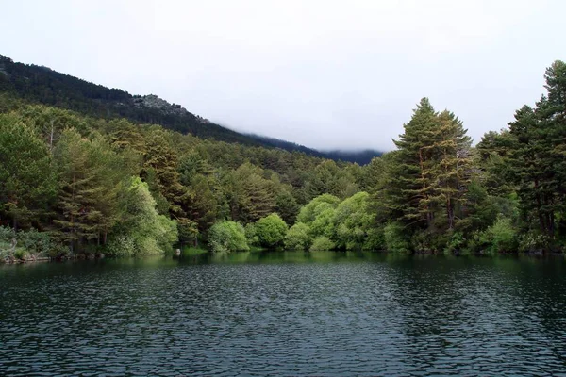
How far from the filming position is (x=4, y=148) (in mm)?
55719

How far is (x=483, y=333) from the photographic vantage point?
2027 cm

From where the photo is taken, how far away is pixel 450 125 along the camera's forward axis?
75.5m

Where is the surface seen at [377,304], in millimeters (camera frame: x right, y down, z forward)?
(5390, 6624, 27172)

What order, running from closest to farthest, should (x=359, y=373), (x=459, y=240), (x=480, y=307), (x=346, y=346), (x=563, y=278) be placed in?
(x=359, y=373) → (x=346, y=346) → (x=480, y=307) → (x=563, y=278) → (x=459, y=240)

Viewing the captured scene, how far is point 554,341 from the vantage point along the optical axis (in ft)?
61.3

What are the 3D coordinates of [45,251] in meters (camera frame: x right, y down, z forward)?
(-30.08, 7.95, 60.59)

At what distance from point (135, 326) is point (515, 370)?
15971 millimetres

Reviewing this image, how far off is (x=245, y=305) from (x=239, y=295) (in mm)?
4080

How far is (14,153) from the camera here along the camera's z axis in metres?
56.8

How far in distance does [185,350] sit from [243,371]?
3623mm

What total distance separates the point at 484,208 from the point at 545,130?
16.8m

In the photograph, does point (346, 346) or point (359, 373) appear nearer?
point (359, 373)

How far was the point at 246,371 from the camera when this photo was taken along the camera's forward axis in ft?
51.0

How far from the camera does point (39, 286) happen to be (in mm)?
34125

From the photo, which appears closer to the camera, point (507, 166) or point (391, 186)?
point (507, 166)

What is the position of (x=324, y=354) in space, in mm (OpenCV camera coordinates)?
(1496, 6070, 17422)

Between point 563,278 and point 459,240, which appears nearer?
point 563,278

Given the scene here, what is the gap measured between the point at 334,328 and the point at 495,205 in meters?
57.0

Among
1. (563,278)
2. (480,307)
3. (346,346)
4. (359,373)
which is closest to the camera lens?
(359,373)

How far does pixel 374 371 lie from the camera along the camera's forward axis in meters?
15.5

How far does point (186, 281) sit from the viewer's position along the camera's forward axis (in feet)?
130

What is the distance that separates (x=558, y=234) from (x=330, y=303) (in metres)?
46.5
